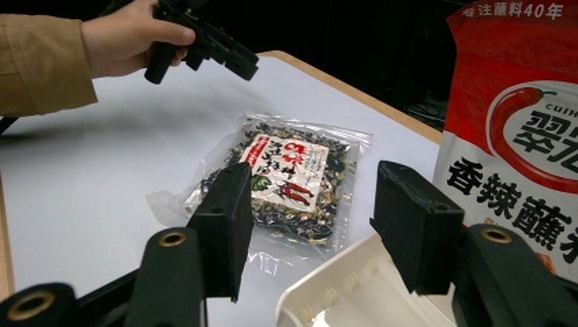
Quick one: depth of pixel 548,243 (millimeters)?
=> around 184 mm
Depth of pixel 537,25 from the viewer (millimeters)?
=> around 162 mm
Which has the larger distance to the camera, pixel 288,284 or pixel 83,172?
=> pixel 83,172
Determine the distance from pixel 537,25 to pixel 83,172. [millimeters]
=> around 427 mm
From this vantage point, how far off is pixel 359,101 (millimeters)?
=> around 540 mm
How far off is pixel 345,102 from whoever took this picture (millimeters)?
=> around 532 mm
